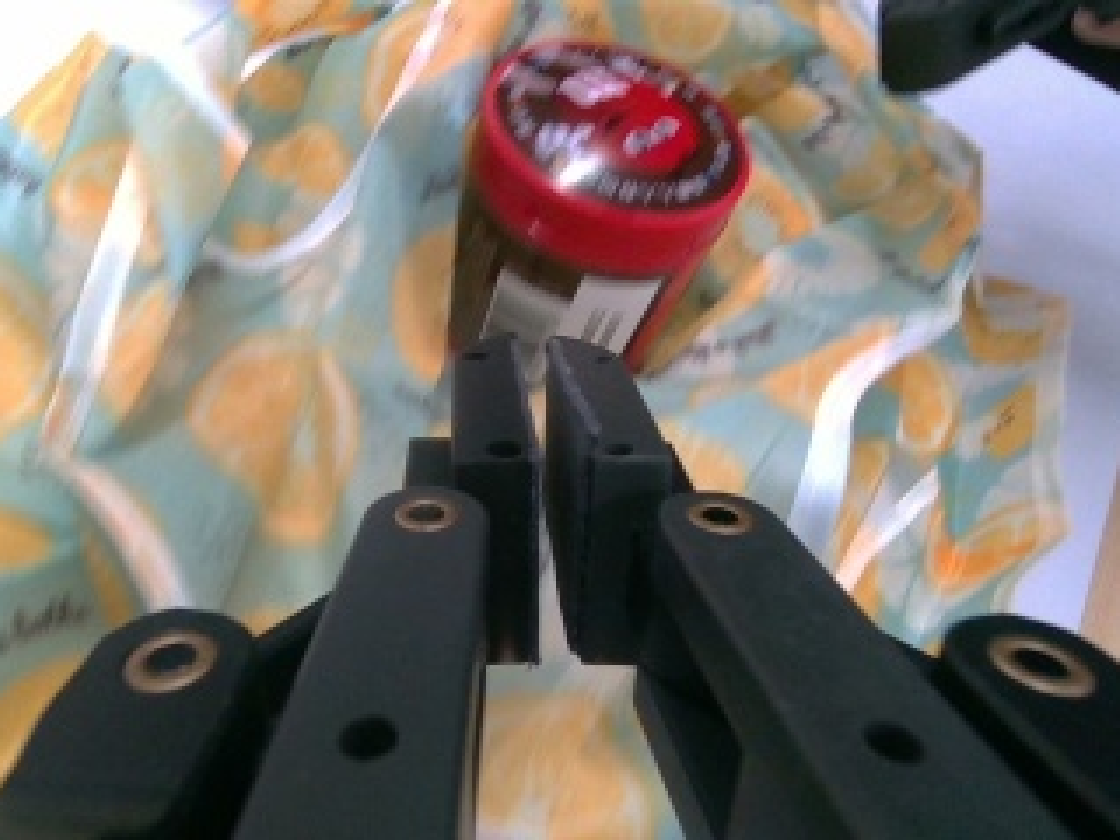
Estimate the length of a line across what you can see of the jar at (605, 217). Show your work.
Physical size ≈ 5.5 cm
Edge pixels: (465, 185), (707, 241)
Size in pixels = √((707 - 465)² + (241 - 185)²) = 248 px
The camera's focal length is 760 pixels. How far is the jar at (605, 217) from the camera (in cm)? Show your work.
Distance from the camera = focal length · physical size / size in pixels = 760 · 5.5 / 248 = 16.9 cm
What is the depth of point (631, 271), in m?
0.167
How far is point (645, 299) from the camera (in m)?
0.176
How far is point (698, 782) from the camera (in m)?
0.067
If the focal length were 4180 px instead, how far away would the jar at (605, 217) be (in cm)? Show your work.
Distance from the camera = focal length · physical size / size in pixels = 4180 · 5.5 / 248 = 92.7 cm
